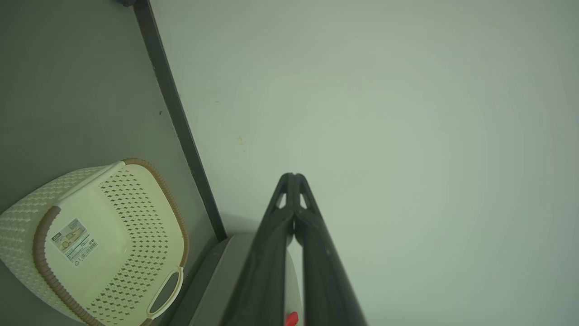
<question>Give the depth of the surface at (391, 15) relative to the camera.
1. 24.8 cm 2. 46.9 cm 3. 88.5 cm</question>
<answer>2</answer>
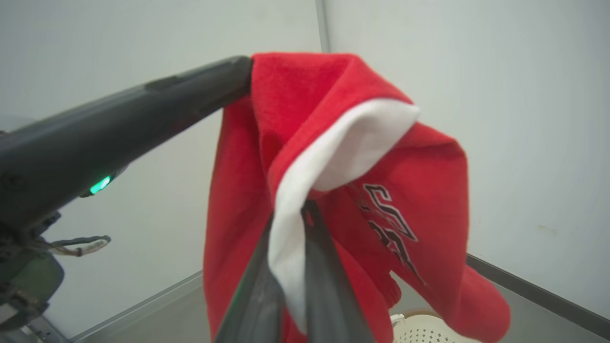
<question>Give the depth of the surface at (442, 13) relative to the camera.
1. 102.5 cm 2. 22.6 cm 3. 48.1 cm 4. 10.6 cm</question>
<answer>3</answer>
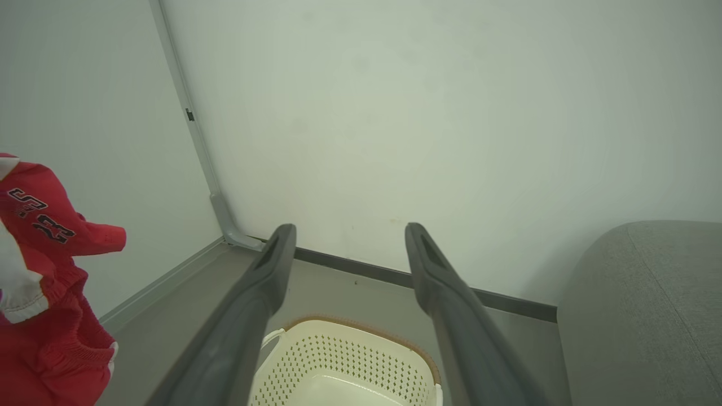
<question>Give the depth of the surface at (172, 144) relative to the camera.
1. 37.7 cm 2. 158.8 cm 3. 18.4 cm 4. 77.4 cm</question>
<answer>4</answer>
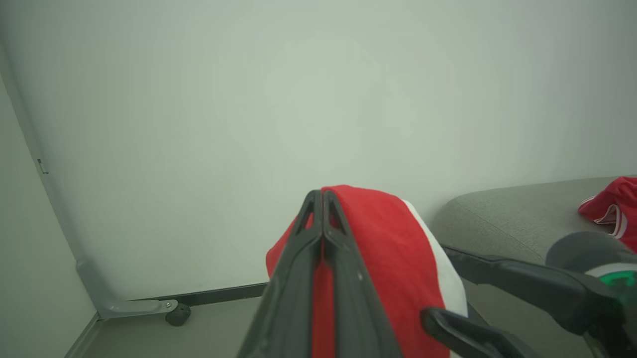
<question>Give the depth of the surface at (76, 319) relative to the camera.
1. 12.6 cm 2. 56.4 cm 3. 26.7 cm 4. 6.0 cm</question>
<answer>2</answer>
